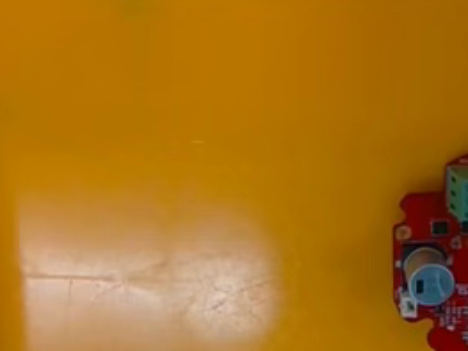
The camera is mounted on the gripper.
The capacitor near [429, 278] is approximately 0.015 m in width.
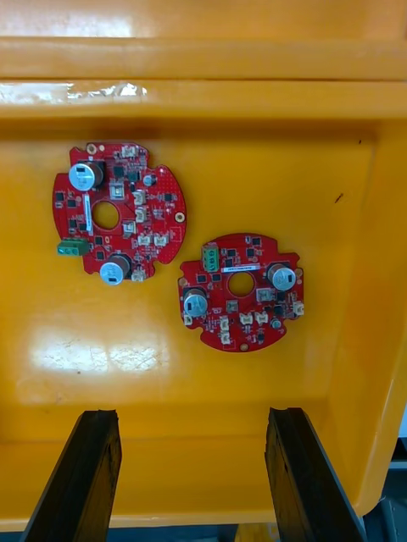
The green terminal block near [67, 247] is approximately 0.011 m in width.
